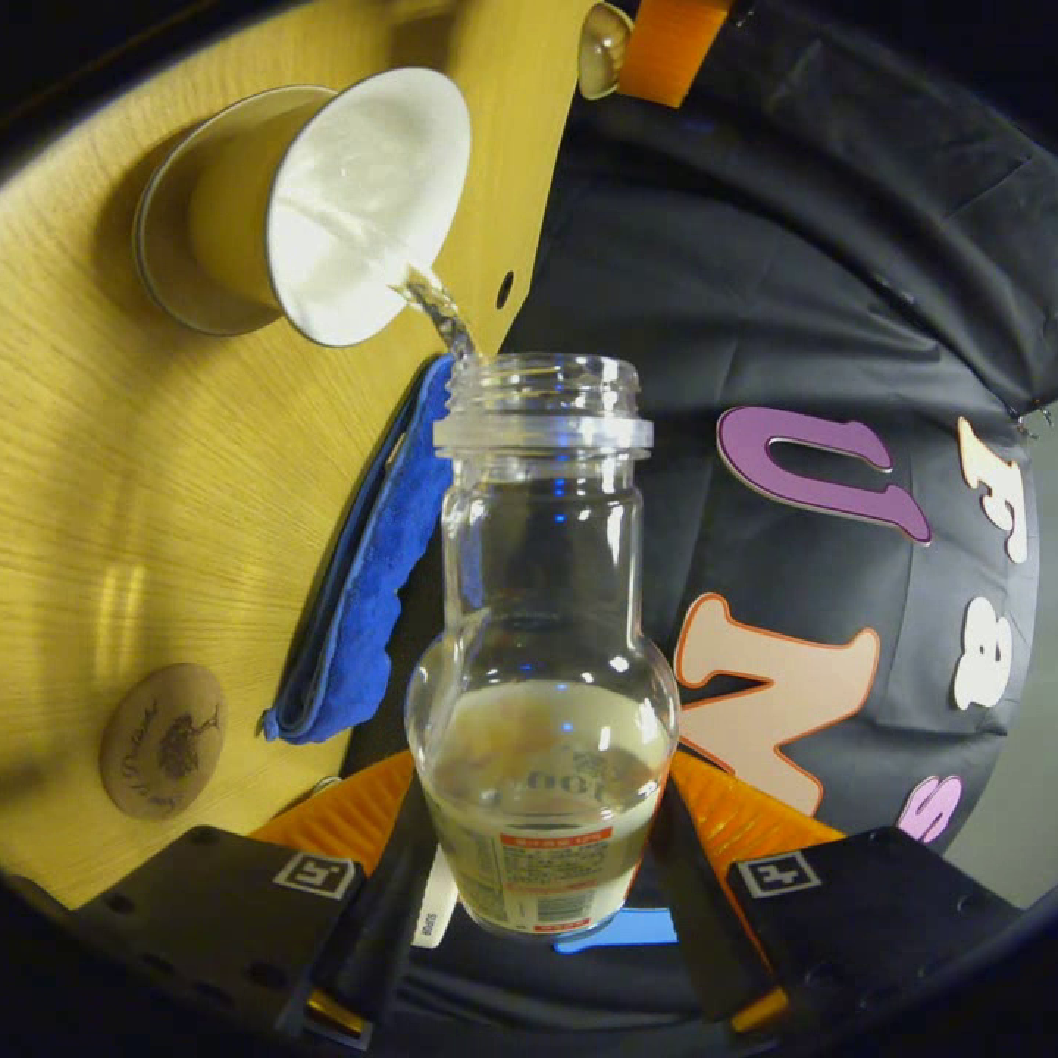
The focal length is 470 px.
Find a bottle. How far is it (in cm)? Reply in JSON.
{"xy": [541, 631], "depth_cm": 9.1}
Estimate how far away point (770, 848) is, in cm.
7.5
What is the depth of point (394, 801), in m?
0.099
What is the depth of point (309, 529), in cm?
25.9
